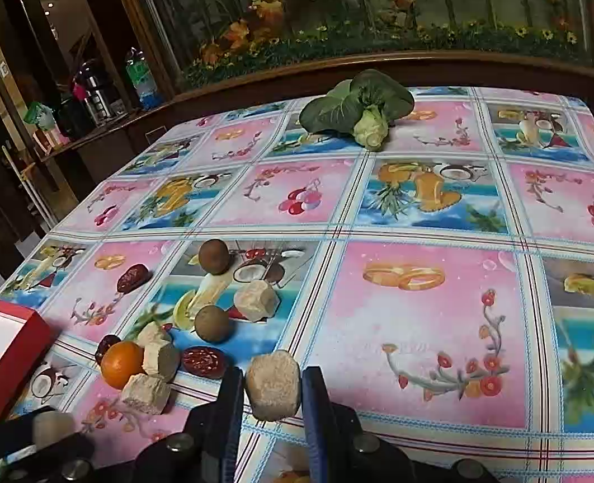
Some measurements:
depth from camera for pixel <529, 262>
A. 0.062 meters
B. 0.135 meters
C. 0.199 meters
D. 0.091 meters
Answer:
C.
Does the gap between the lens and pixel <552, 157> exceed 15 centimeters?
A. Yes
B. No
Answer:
A.
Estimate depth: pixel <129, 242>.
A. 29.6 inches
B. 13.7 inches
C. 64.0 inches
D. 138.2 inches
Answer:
B.
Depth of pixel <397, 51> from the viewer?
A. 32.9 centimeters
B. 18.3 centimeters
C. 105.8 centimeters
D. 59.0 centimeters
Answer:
C.
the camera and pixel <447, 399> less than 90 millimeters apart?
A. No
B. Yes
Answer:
A.
